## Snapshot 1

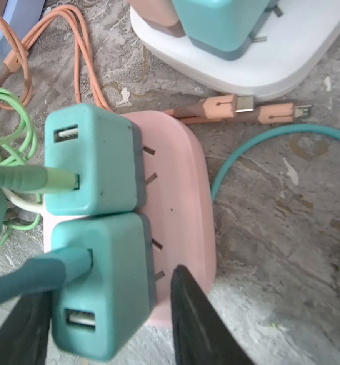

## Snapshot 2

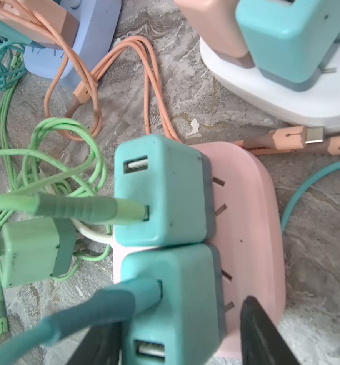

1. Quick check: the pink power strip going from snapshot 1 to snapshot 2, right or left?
Right
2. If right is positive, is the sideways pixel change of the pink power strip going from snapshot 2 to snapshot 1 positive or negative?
Negative
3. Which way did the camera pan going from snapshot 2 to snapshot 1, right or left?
Right
